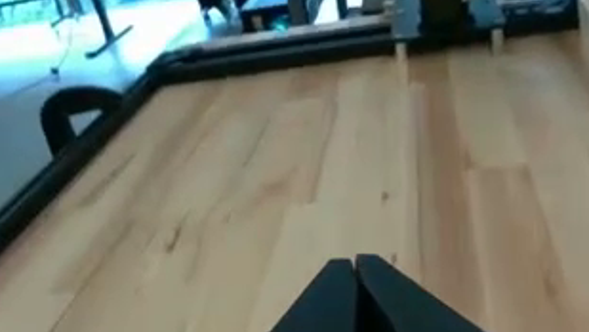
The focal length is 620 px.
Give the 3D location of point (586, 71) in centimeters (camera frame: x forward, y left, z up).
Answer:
(59.8, -28.3, 9.2)

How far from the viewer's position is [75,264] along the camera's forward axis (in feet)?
1.535

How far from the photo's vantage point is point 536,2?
727 mm

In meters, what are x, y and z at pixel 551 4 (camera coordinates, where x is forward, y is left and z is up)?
(0.719, -0.299, 0.188)

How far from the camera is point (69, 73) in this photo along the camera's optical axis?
4.454 m

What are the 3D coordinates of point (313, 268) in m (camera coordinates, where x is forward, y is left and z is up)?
(0.401, -0.012, -0.066)

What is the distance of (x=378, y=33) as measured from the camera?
2.574 ft

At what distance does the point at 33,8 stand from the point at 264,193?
5.046 m

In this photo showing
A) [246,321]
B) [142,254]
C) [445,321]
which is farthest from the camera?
[142,254]

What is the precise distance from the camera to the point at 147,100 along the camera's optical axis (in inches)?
31.21

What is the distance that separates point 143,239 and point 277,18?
7.778 feet

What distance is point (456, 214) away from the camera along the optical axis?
421 millimetres

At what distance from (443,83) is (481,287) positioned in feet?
1.113

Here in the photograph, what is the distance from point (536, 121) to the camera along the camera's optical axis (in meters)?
0.524

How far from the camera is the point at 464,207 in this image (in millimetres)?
427

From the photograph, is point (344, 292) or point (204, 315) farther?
point (204, 315)

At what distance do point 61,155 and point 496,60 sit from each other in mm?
473

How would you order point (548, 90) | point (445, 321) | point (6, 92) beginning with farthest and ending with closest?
point (6, 92), point (548, 90), point (445, 321)

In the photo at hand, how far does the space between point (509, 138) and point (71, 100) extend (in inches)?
19.34

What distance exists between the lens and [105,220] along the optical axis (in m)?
0.524

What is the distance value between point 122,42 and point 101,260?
4.624m

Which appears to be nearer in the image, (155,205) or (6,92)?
(155,205)

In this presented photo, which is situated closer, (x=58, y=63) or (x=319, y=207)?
(x=319, y=207)
